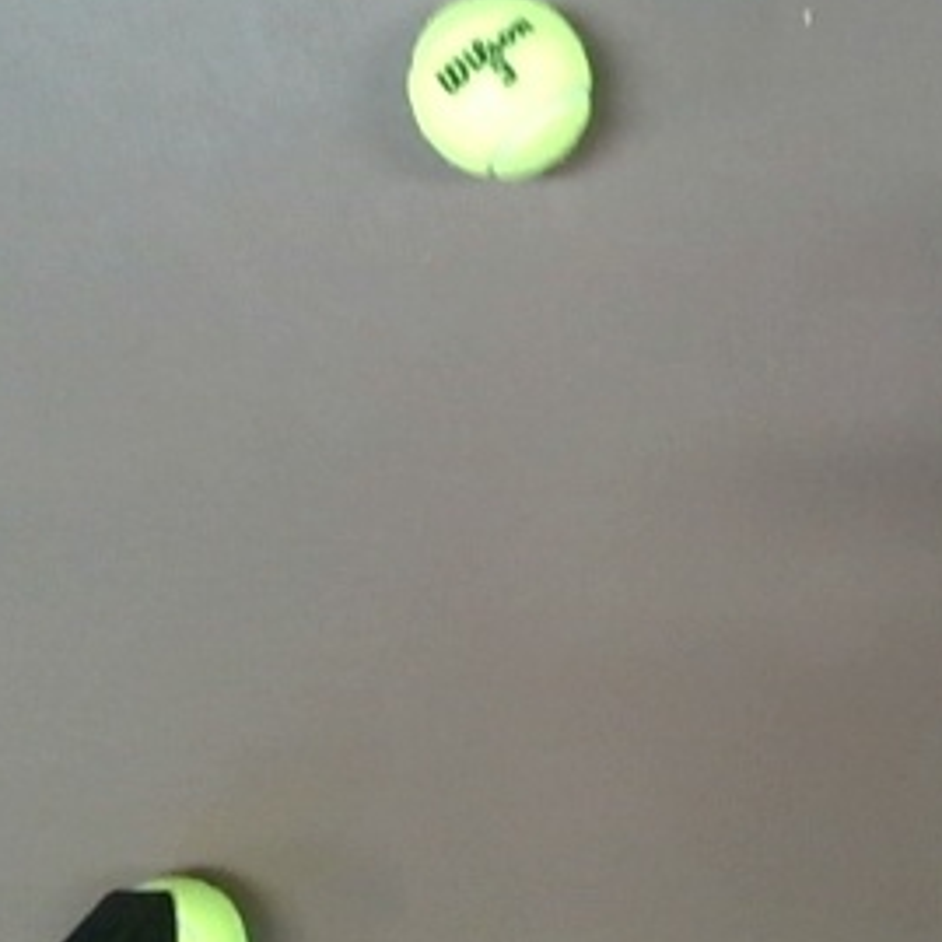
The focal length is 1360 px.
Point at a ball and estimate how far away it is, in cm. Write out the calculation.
Location: (502, 75)
Opposite edges: (407, 85), (590, 85)
Size in pixels = 590 - 407 = 183 px
Actual size: about 6.7 cm
Depth = focal length * actual size / size in pixels = 1360 * 6.7 / 183 = 49.8 cm
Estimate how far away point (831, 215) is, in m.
0.56
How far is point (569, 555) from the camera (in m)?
0.60
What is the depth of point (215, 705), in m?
0.62
